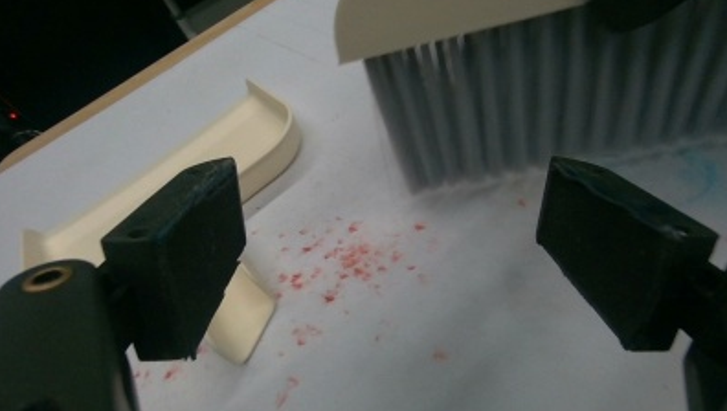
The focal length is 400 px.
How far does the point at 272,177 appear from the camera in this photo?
22.9cm

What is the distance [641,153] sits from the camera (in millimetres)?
167

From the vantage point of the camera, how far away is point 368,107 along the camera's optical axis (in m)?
0.25

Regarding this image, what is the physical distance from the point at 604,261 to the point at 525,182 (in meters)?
0.10

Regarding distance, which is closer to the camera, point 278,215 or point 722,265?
point 722,265

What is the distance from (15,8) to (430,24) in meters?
1.81

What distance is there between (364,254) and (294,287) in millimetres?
35

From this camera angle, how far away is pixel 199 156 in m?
0.27

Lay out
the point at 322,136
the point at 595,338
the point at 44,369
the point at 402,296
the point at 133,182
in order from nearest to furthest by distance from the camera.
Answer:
the point at 44,369 → the point at 595,338 → the point at 402,296 → the point at 322,136 → the point at 133,182

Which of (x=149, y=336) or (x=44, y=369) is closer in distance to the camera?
(x=44, y=369)

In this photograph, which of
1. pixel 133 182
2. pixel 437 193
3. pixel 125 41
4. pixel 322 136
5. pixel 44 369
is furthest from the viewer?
pixel 125 41

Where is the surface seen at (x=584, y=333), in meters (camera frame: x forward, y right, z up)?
(0.132, 0.075, -0.043)

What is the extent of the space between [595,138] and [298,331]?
147mm

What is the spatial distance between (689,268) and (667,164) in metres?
0.12

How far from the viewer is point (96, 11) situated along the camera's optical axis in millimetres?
1413

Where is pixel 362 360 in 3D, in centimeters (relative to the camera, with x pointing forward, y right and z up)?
(15.0, 0.0, -5.9)

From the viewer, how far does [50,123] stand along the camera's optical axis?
1.58 metres

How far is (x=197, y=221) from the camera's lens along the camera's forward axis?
8.1cm

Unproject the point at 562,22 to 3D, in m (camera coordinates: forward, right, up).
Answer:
(0.133, 0.068, 0.062)

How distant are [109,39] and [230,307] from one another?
67.08 inches

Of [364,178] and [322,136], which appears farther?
[322,136]

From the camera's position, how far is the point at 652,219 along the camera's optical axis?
6.8cm

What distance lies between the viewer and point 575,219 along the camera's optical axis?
3.36 inches
